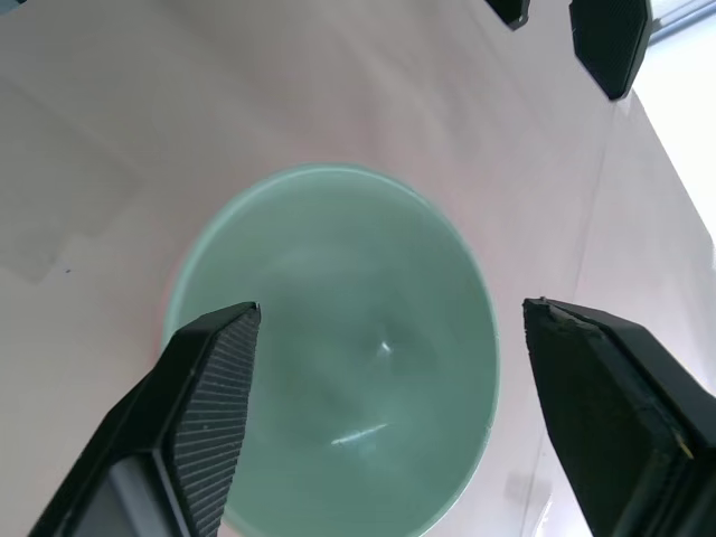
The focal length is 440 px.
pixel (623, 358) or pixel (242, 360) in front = pixel (623, 358)
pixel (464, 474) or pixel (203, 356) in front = pixel (203, 356)
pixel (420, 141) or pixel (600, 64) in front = pixel (600, 64)
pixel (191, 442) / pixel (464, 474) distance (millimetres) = 112
